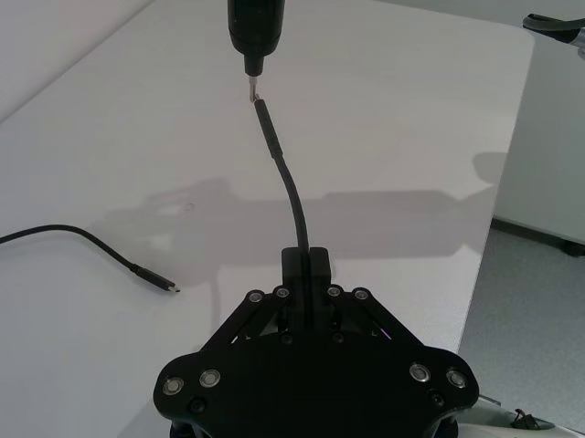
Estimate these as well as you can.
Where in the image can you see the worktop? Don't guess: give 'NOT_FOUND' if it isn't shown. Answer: (384, 137)
